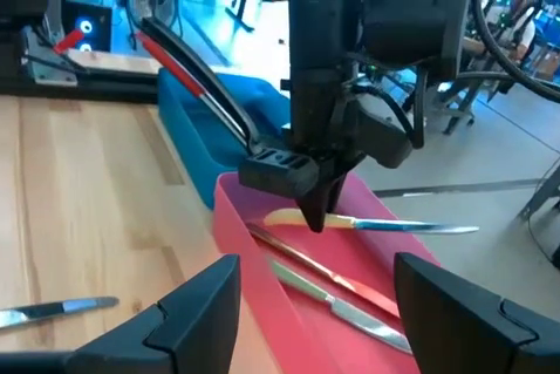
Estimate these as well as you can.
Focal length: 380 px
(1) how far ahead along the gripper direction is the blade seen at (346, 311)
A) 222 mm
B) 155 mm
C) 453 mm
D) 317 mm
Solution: A
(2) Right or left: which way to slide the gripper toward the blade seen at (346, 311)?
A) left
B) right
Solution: B
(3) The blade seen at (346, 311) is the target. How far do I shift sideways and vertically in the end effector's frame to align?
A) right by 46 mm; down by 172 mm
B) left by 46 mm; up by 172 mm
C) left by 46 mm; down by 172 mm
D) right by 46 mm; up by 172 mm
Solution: A
